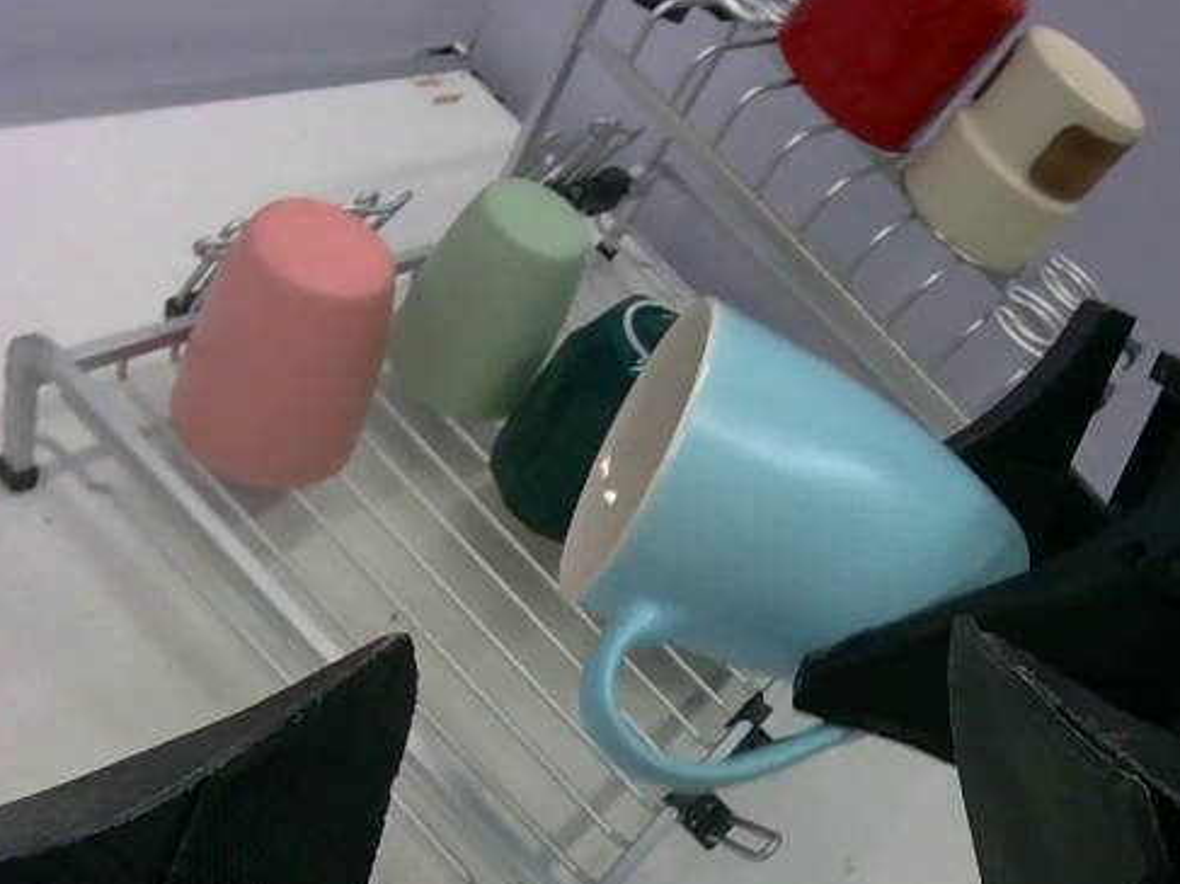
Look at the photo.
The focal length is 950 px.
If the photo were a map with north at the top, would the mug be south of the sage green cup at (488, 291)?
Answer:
Yes
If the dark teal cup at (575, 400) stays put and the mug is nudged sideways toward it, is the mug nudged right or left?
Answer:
Left
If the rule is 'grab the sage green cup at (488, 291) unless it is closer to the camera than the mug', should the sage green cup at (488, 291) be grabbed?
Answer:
Yes
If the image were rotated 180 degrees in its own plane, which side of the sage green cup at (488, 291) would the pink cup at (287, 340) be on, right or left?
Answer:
Right
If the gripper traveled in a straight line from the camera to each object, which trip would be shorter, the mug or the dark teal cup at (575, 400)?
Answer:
The mug
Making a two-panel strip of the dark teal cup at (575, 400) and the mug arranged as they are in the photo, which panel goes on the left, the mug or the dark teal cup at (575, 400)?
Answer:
The dark teal cup
